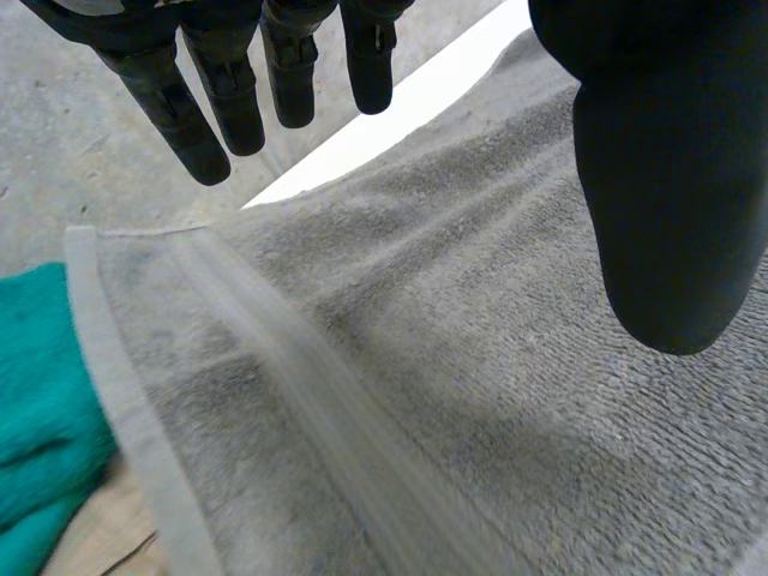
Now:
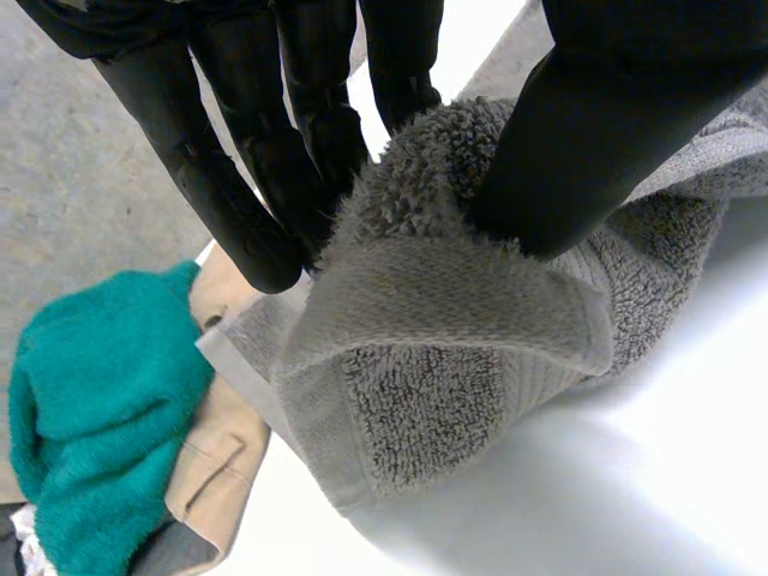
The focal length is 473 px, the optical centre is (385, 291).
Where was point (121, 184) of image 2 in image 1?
[82, 177]
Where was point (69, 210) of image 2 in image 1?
[8, 194]
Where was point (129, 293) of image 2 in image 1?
[54, 290]
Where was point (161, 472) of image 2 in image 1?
[34, 551]
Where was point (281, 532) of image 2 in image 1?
out of view
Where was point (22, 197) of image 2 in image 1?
out of view
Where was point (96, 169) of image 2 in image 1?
[55, 155]
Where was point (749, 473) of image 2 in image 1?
out of view
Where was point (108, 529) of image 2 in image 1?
out of view
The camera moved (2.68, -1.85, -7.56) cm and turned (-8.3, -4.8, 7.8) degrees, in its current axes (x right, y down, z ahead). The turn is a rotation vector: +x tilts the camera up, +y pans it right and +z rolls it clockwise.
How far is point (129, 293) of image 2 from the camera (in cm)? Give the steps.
Same point in image 1: (54, 290)
Lens distortion: small
Corrected for the turn = (54, 290) rotated by (8.3, 4.8, -7.8) degrees = (107, 263)
Parallax in y = 263 − 293 = -30 px
Pixels from centre = 263 − 291 = -28 px
Depth = (focal length × move down − pixels from centre × move ahead) ÷ parallax = (473 × (-1.85) − (-28) × (-7.56)) ÷ (-30) = (-875.05 − 211.68) ÷ (-30) = -1086.73 ÷ (-30) = 36.2 cm
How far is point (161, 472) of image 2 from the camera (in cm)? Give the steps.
Same point in image 1: (34, 551)
Lens distortion: small
Corrected for the turn = (34, 551) rotated by (8.3, 4.8, -7.8) degrees = (142, 494)
Parallax in y = 494 − 472 = 22 px
Pixels from centre = 494 − 291 = 203 px
Depth = (focal length × move down − pixels from centre × move ahead) ÷ parallax = (473 × (-1.85) − 203 × (-7.56)) ÷ 22 = (-875.05 − (-1534.68)) ÷ 22 = 659.63 ÷ 22 = 30.0 cm
